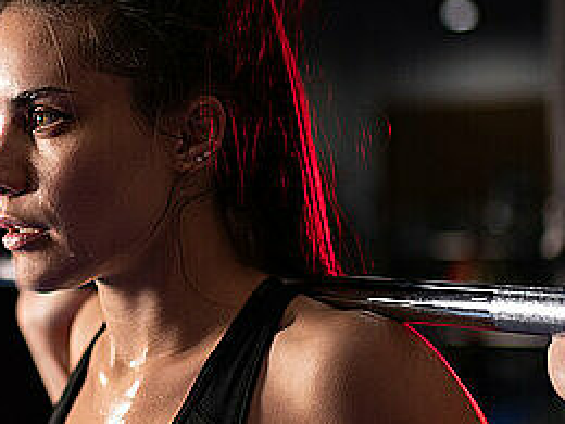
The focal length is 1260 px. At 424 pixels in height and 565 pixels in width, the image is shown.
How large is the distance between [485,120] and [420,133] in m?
0.59

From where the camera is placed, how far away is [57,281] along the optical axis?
1.09m

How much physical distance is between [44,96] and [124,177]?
0.32 feet

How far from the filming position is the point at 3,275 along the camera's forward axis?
158cm

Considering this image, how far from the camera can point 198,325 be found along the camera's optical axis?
1151 mm

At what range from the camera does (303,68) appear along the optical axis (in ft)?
4.10

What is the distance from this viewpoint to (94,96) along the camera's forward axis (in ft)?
3.50

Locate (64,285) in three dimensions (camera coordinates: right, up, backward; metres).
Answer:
(-0.19, -0.06, -1.09)

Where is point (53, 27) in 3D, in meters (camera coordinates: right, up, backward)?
(-0.20, 0.16, -1.08)

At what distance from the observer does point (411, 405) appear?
100 cm

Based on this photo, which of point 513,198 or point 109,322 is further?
point 513,198

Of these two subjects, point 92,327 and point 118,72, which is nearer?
point 118,72

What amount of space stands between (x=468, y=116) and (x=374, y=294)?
9.45m

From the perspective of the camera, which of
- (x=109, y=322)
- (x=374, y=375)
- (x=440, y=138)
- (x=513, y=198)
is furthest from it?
(x=440, y=138)

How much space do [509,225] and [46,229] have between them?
7818mm

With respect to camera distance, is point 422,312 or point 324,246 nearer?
point 422,312

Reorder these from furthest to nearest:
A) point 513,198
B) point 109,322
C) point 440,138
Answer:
point 440,138 → point 513,198 → point 109,322

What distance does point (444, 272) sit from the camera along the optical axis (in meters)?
8.45

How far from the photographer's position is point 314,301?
1110 millimetres

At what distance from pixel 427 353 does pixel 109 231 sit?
0.29 metres

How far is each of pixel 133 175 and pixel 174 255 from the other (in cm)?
10

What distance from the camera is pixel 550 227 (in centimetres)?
269

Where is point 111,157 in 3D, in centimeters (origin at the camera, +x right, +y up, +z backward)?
(-15, 5, -107)
